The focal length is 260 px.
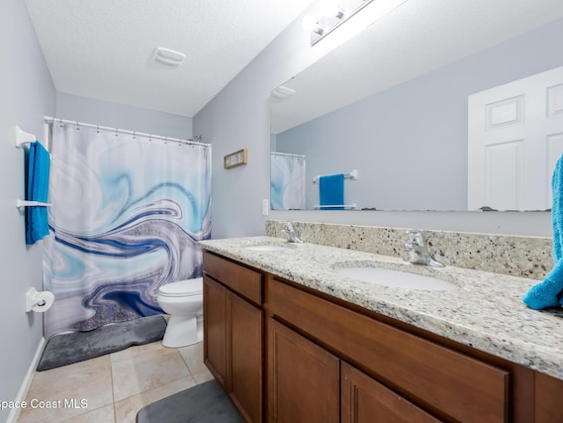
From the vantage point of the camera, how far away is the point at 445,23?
100 centimetres

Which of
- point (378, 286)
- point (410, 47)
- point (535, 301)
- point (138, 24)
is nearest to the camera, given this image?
point (535, 301)

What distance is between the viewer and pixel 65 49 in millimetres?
1796

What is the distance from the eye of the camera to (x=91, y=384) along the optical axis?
1.47 m

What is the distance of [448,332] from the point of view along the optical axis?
484mm

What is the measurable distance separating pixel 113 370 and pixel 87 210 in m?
1.25

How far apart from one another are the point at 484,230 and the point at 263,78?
1680 millimetres

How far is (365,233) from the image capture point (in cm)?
123

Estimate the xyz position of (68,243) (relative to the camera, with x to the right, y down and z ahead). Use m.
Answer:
(-1.72, 0.25, 2.00)

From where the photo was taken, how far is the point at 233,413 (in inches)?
51.7

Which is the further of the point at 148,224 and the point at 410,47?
the point at 148,224

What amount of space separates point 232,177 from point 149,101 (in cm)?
130

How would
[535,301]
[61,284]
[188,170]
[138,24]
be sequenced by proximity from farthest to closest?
[188,170] → [61,284] → [138,24] → [535,301]

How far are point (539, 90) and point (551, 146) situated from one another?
0.17 m

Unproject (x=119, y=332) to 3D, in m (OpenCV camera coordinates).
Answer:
(-1.33, 0.99, 2.06)

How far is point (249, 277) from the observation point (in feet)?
3.62

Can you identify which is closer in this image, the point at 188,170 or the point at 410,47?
the point at 410,47

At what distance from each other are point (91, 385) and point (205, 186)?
1.78 meters

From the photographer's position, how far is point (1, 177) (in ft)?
3.51

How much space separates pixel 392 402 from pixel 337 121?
1232 millimetres

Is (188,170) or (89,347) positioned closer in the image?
(89,347)

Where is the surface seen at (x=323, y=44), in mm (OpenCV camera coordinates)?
(231, -946, 1473)

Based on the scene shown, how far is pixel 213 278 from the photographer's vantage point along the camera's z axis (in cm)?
148
